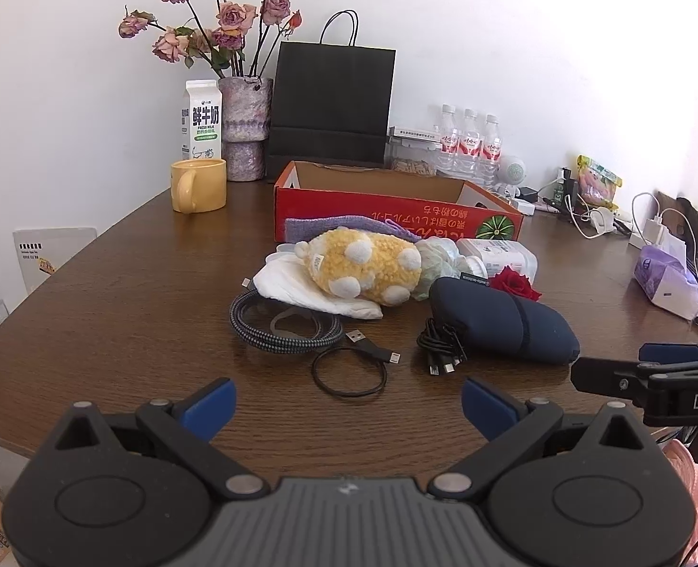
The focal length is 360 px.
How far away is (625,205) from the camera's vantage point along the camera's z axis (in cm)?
93.8

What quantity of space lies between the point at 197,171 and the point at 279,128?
279 millimetres

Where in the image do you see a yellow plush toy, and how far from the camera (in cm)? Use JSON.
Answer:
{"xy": [366, 266], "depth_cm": 28.0}

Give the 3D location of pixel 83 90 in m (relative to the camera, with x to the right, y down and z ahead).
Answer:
(-0.741, -0.548, 0.676)

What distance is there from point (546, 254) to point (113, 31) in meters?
1.16

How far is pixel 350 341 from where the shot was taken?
0.27 metres

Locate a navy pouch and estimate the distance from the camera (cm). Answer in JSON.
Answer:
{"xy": [499, 320], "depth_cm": 24.8}

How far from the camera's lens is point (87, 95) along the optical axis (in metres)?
0.69

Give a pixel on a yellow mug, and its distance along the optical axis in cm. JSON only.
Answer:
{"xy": [197, 185], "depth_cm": 50.3}

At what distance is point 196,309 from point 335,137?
55.8 centimetres

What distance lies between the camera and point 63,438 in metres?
0.06

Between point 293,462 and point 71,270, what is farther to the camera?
point 71,270

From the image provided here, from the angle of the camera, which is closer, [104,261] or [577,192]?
[104,261]

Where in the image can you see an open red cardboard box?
(390, 211)

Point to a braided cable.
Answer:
(276,327)

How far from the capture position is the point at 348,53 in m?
0.65

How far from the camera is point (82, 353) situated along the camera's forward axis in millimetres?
216

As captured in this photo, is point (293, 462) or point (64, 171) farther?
point (64, 171)

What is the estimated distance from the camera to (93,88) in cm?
67.9

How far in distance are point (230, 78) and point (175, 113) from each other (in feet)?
0.75

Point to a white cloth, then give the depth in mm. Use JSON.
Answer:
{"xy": [304, 292], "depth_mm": 272}

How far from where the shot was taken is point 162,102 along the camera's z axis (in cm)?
73.5

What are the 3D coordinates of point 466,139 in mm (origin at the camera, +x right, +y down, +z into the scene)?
(290, -359, 797)
